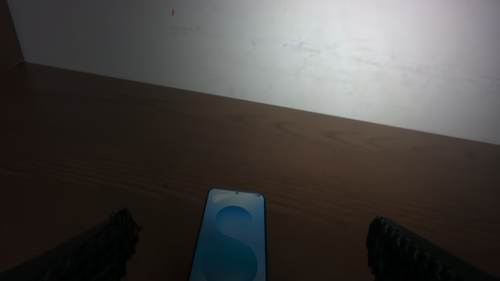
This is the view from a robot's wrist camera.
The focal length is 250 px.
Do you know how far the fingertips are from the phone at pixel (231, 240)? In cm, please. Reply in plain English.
About 19.0 centimeters straight-line.
